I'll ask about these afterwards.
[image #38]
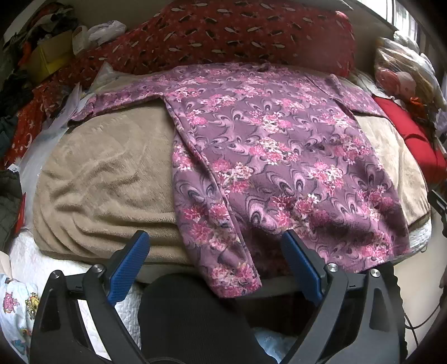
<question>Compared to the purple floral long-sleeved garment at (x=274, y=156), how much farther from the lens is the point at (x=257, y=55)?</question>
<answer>10.7 inches</answer>
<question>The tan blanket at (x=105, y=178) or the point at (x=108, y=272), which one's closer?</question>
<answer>the point at (x=108, y=272)</answer>
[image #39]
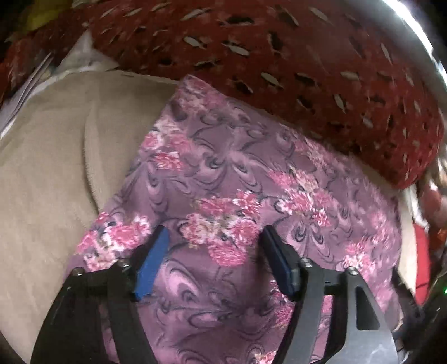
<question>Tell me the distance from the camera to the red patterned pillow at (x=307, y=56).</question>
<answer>7.9 inches</answer>
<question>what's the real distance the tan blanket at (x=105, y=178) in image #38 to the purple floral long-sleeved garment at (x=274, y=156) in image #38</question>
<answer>9.7 inches</answer>
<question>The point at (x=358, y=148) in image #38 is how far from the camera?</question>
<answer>8.0 inches</answer>
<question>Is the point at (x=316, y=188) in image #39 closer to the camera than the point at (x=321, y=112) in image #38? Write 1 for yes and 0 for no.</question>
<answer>1</answer>
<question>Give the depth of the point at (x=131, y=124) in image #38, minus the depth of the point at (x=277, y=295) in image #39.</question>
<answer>7.8 inches</answer>
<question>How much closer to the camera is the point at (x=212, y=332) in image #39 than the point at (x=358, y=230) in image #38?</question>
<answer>3.3 inches</answer>
